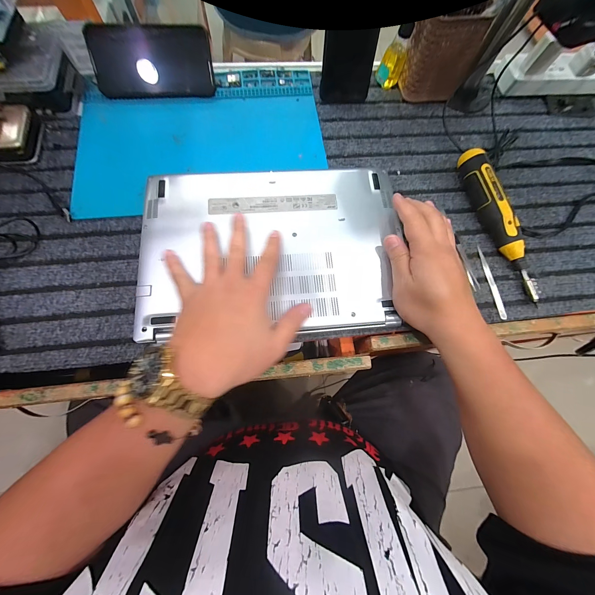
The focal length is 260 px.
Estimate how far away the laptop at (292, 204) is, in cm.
32.0
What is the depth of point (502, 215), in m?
0.335
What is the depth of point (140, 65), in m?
0.369
